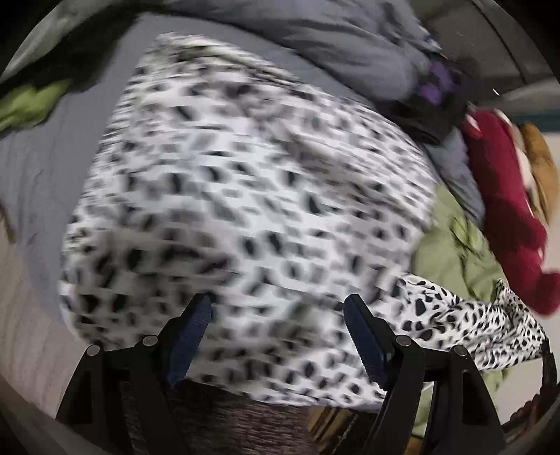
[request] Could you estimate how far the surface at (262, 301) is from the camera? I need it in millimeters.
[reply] 147 mm
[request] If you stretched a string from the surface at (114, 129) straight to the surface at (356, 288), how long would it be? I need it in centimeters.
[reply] 25.1 cm
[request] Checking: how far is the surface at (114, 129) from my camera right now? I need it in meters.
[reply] 0.124 m
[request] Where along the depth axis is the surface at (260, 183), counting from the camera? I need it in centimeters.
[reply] 15.9 cm
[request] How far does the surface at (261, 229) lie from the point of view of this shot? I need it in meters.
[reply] 0.151 m
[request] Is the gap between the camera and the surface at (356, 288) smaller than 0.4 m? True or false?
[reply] true
